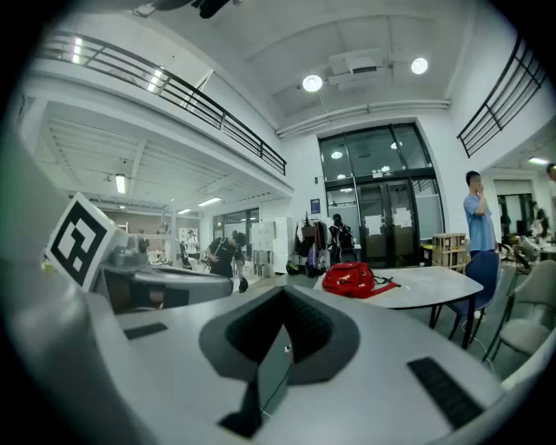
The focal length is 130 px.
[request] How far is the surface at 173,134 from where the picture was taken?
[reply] 4.1 feet
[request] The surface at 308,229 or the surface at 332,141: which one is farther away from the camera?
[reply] The surface at 332,141
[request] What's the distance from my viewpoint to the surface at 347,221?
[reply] 11.9 feet
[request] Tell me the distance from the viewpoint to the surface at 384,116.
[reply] 9.3 feet
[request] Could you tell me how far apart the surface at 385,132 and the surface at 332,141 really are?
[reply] 6.1 feet
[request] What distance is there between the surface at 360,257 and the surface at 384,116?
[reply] 14.6 feet
